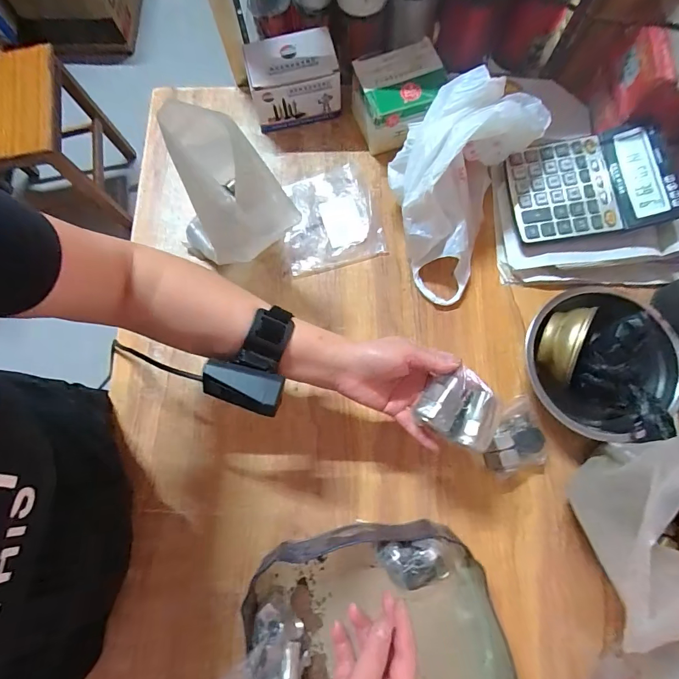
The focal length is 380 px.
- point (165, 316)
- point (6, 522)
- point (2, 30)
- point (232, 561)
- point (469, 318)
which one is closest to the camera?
point (6, 522)

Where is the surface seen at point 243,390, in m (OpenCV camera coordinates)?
(-0.081, 0.043, 0.318)

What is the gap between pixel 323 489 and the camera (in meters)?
0.447

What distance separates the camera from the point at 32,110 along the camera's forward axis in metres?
1.205

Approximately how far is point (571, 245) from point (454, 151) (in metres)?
0.205

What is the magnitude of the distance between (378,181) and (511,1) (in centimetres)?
29.8

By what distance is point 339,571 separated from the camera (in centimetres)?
42.6

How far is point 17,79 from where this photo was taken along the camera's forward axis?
1.134 metres

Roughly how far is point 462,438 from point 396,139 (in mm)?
421

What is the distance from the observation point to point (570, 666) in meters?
0.411

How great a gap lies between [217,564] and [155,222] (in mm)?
458

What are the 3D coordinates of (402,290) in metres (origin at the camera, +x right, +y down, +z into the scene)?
(0.085, -0.066, 0.504)

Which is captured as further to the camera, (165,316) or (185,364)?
(185,364)

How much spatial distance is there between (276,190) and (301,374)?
0.625ft

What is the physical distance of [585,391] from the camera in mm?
431

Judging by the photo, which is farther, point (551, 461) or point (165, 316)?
point (551, 461)

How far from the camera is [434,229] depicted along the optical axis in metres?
0.459

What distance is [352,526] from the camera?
1.433 feet

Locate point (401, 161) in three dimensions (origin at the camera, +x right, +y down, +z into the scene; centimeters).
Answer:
(7.7, -22.1, 46.7)

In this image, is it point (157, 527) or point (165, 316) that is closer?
point (165, 316)

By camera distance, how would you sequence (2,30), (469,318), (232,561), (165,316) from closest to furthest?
(165,316) → (232,561) → (469,318) → (2,30)

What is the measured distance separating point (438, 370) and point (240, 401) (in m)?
0.182

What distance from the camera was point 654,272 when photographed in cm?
50.0
